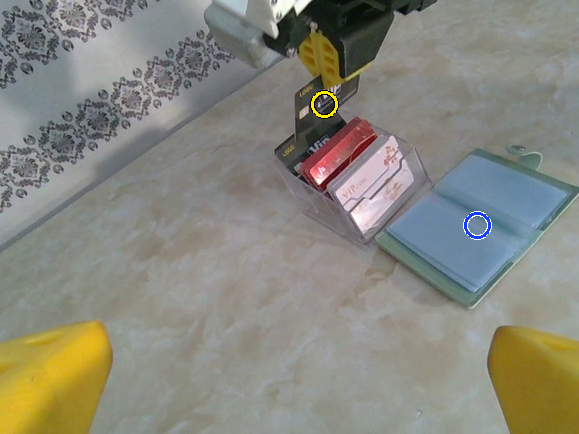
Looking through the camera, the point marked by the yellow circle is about 346 millimetres away.
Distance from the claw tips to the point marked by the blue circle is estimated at 289 millimetres.
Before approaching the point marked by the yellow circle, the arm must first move 23 millimetres to the right and 1 millimetre up.
